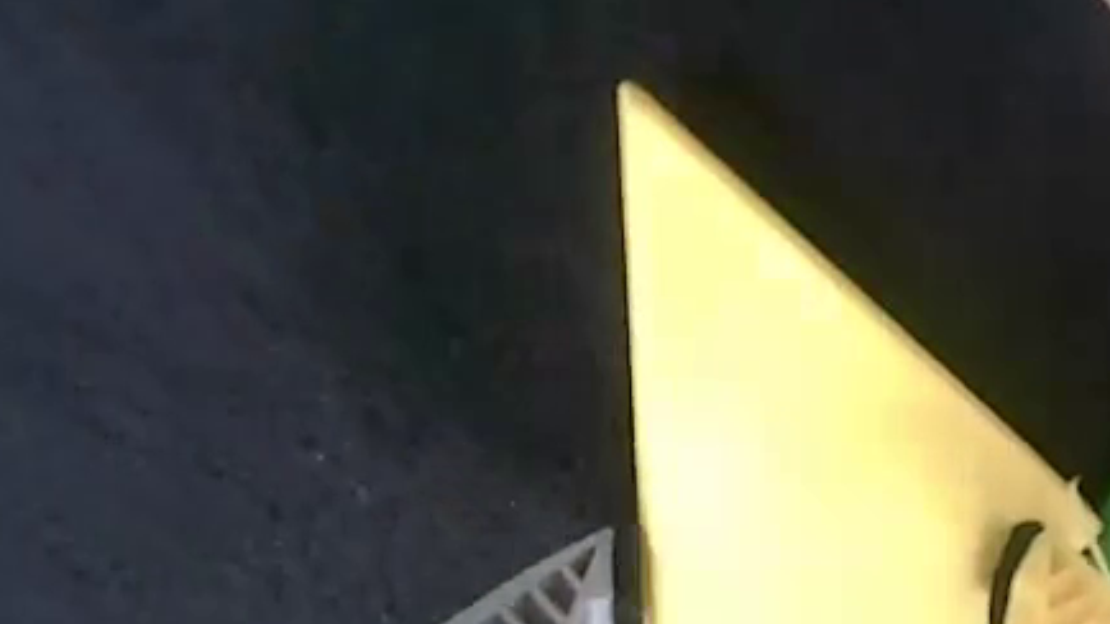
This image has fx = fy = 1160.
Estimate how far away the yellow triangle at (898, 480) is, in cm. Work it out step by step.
Real size ≈ 4.1 cm
Edge pixels: (641, 492), (1055, 474)
Size in pixels = sqrt((1055 - 641)^2 + (492 - 474)^2) = 414 px
Distance from the camera = focal length * real size / size in pixels = 1160 * 4.1 / 414 = 11.5 cm
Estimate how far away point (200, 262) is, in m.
0.10
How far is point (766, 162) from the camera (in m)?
0.10
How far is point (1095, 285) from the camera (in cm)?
10.8
